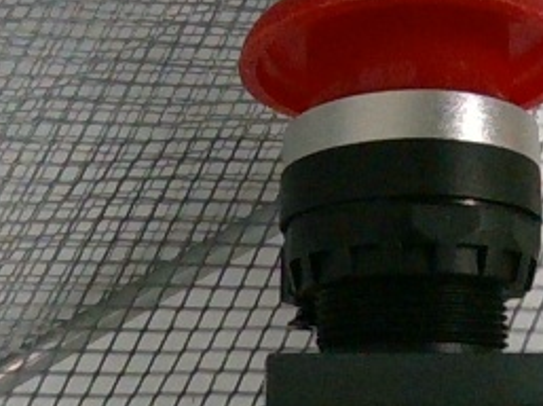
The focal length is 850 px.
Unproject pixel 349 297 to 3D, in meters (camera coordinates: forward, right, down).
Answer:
(0.087, 0.008, 0.010)

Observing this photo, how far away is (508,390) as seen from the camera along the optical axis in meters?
0.079

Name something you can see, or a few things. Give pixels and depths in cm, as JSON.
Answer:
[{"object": "button", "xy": [415, 345], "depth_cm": 8.4}]

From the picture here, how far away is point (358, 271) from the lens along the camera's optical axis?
0.278ft

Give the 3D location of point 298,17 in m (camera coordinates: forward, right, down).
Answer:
(0.089, 0.003, -0.018)

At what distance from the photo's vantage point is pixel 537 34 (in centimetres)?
9.2

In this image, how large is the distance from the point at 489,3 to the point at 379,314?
0.106ft

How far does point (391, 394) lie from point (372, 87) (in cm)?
3.1

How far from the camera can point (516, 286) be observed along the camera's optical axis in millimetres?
87

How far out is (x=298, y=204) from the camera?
0.090 metres

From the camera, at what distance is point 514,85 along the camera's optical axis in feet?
0.313

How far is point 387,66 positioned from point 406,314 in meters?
0.025

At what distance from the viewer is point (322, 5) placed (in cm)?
8.7

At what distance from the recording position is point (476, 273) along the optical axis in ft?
0.273
